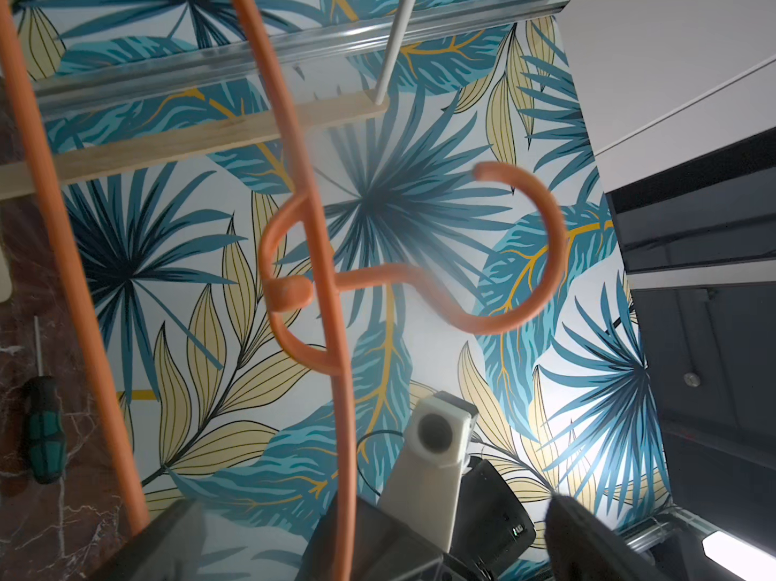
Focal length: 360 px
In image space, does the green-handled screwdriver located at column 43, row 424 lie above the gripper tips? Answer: yes
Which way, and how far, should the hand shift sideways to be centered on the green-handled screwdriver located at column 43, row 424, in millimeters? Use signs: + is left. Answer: +329
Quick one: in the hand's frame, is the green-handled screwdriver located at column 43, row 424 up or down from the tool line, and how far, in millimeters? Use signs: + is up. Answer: -171
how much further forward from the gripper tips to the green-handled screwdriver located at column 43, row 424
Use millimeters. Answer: 209
